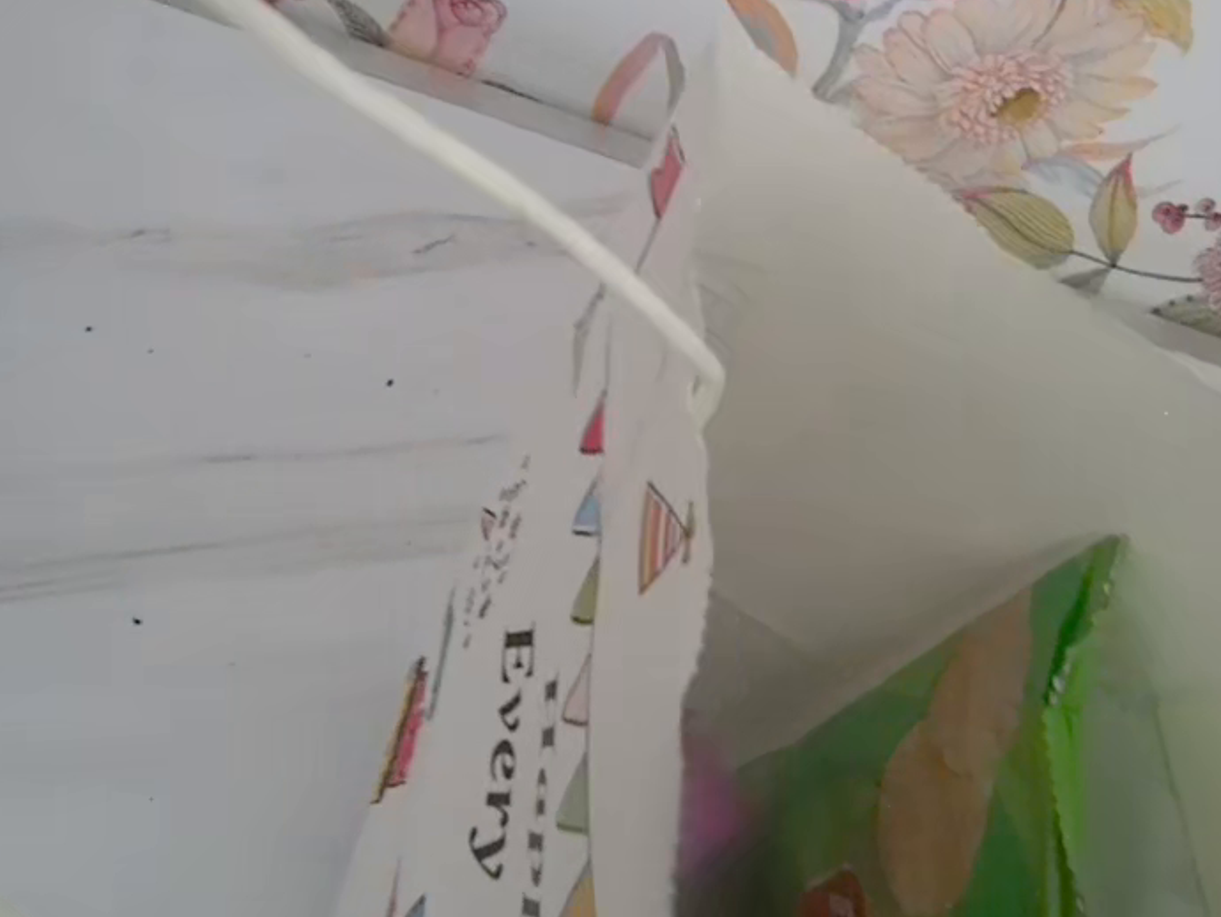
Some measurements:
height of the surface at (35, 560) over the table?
Approx. 0.0 cm.
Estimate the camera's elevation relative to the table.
Approx. 40.4 cm.
